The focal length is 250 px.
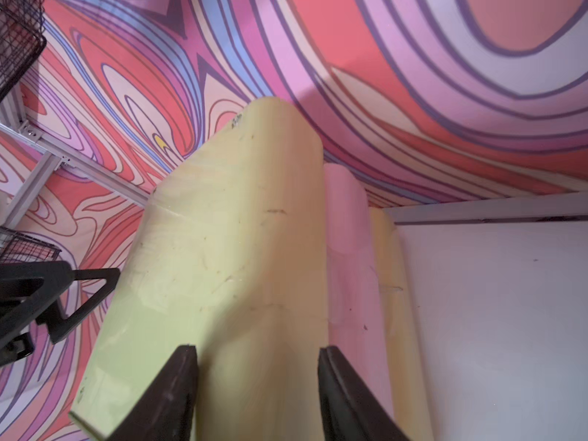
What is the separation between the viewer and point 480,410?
211 mm

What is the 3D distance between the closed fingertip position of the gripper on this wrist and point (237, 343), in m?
0.01

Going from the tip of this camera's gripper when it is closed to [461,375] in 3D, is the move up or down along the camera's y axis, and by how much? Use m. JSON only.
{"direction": "down", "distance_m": 0.071}

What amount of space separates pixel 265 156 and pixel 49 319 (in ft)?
0.93

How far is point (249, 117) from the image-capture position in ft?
0.54

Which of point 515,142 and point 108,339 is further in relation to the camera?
point 515,142

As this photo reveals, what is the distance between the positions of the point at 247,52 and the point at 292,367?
0.24 meters

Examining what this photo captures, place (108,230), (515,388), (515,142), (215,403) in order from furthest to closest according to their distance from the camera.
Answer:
(108,230)
(515,142)
(515,388)
(215,403)

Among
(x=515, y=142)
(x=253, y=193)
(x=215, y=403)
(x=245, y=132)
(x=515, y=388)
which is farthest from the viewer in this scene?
(x=515, y=142)

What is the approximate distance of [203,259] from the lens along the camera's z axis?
0.437ft

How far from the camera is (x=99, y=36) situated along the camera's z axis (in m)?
0.26

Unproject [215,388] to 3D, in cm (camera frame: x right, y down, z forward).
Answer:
(-3.1, 6.1, 9.4)

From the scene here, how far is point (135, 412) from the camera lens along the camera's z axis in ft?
0.20

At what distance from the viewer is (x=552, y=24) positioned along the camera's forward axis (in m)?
0.17

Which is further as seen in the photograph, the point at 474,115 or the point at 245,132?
the point at 474,115

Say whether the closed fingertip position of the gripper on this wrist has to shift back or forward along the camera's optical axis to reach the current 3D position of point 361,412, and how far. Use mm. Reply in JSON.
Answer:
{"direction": "back", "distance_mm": 27}

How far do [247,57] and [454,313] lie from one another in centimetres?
29.6

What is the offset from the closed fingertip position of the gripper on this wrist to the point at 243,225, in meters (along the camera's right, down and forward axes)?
(-0.015, -0.048, 0.029)

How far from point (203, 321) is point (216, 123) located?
0.911ft

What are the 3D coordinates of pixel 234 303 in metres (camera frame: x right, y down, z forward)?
(-0.027, 0.034, 0.107)

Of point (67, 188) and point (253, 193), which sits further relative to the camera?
point (67, 188)

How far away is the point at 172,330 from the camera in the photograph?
0.411ft

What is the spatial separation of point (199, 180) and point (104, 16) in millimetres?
218

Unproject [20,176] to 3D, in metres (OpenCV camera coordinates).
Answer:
(-0.606, -0.091, 0.473)

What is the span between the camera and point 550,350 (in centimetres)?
20.6

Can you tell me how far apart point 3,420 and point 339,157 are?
0.81 meters

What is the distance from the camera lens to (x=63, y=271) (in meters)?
0.17
